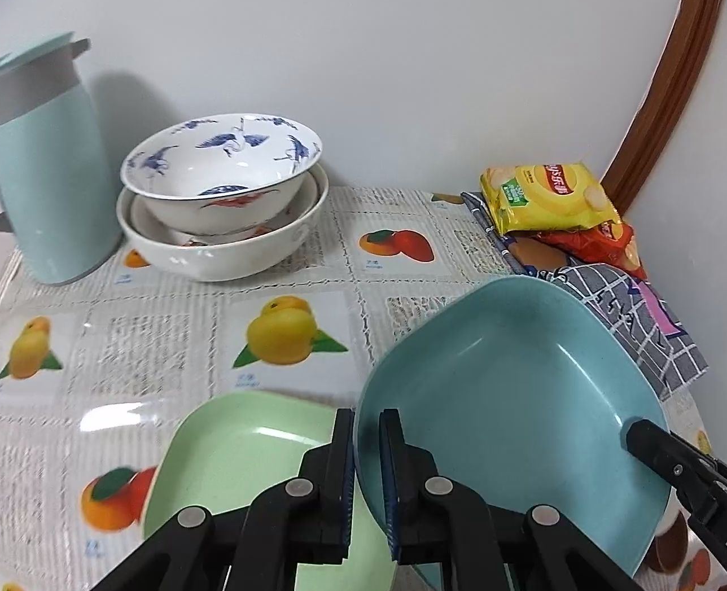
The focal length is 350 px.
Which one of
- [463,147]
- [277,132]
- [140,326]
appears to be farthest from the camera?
[463,147]

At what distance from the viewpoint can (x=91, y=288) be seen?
26.0 cm

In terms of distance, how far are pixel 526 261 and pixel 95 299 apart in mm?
471

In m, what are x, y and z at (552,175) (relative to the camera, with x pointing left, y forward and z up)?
(-0.249, 0.394, 0.165)

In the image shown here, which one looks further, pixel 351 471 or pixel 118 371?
pixel 118 371

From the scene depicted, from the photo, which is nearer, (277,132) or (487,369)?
(487,369)

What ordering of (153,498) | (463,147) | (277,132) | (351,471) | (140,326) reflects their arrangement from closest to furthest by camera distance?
(351,471) → (153,498) → (140,326) → (277,132) → (463,147)

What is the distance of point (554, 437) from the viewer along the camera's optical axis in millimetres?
133

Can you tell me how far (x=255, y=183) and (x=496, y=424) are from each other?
0.325 meters

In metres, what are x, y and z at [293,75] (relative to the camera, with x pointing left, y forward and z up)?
(0.077, 0.326, 0.248)

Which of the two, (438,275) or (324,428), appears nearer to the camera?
(324,428)

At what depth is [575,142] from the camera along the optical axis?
0.478 meters

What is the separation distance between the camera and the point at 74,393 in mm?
191

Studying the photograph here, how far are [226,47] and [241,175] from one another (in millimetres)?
151

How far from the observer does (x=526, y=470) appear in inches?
4.88

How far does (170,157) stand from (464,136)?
374 millimetres

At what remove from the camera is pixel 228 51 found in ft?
0.925

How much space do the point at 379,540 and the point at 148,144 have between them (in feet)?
1.235

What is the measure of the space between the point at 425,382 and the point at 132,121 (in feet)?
1.330

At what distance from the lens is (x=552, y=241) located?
16.82 inches

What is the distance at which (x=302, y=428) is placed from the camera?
200 mm

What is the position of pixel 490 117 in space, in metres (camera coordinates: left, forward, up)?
(-0.176, 0.423, 0.256)

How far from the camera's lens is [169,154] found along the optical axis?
11.54 inches
